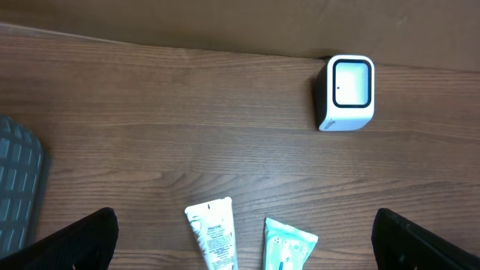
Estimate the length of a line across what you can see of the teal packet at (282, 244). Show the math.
Actual span ≈ 8.2 cm
Endpoints: (265, 243), (314, 246)
Span in pixels = √((314 − 265)² + (246 − 243)²) = 49 px
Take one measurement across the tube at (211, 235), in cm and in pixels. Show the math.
Actual span ≈ 6.0 cm
Endpoints: (195, 237), (234, 233)
Span in pixels = √((234 − 195)² + (237 − 233)²) = 39 px
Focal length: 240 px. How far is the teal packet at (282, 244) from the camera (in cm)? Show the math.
Depth = focal length × actual span / span in pixels = 240 × 8.2 / 49 = 40.2 cm
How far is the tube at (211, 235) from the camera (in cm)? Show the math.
Depth = focal length × actual span / span in pixels = 240 × 6.0 / 39 = 36.9 cm
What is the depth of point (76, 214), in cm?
38.3
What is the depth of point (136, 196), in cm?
40.3
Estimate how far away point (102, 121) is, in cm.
43.2
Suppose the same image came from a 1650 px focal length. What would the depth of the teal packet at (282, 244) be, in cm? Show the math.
Depth = focal length × actual span / span in pixels = 1650 × 8.2 / 49 = 276.1 cm
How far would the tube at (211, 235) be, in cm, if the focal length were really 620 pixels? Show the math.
Depth = focal length × actual span / span in pixels = 620 × 6.0 / 39 = 95.4 cm
